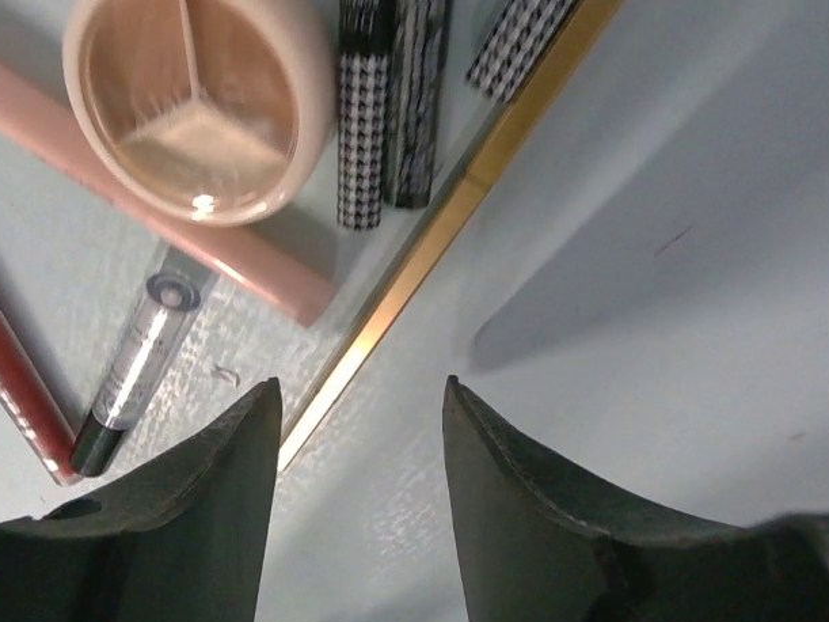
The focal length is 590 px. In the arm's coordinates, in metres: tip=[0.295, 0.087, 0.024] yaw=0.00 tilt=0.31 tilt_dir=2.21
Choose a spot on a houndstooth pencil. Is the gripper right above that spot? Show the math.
Houndstooth pencil: pixel (354, 197)
Where the gripper would land: (366, 366)
Error right in the picture ≈ -0.001 m
Error up in the picture ≈ 0.052 m
Picture right, in the arm's axes = (cos(yaw), sin(yaw)) = (cos(0.00), sin(0.00)) = (1.000, 0.000)
Picture up, in the arm's axes = (-sin(yaw), cos(yaw)) = (0.000, 1.000)
Move = error right · picture right + error up · picture up = -0.001 · (1.000, 0.000) + 0.052 · (0.000, 1.000) = (-0.001, 0.052) m
New position = tip + move = (0.295, 0.087) + (-0.001, 0.052) = (0.294, 0.139) m
Distance to move = √((-0.001)² + 0.052²) = 0.052 m
Lined up (within 0.02 m)? 0.052 ≥ 0.02, so no
